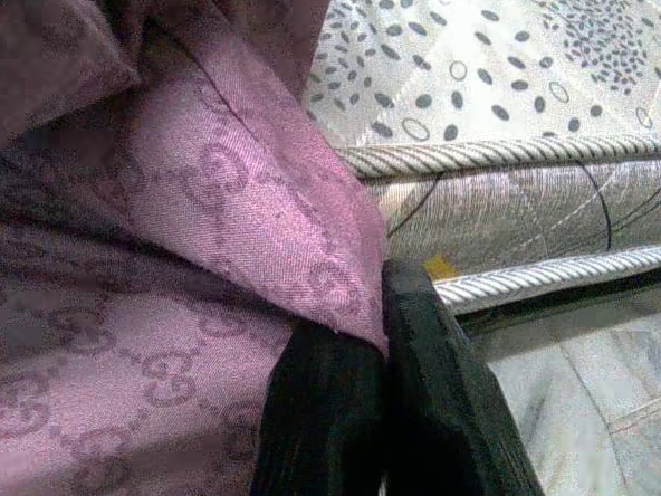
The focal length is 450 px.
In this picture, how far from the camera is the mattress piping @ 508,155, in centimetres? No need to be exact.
17 cm.
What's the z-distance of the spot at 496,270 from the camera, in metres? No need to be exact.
0.22 m.
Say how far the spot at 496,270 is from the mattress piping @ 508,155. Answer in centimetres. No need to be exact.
7 cm.
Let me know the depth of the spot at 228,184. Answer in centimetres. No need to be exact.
7 cm.
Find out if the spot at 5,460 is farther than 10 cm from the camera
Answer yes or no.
No.
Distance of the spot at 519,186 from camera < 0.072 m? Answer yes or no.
No.
